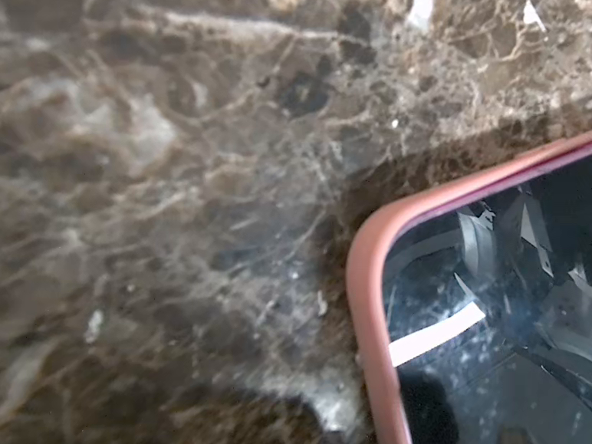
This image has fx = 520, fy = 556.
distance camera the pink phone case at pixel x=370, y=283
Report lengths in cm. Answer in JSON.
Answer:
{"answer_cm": 9.0}
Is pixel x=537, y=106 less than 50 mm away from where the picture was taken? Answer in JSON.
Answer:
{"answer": false}
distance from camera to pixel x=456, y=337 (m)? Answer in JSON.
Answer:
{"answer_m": 0.095}
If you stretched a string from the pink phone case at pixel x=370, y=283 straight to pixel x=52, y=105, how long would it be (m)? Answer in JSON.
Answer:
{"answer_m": 0.054}
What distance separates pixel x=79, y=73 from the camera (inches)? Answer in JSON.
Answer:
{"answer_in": 3.4}
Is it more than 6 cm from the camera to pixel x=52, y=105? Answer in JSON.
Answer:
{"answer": true}
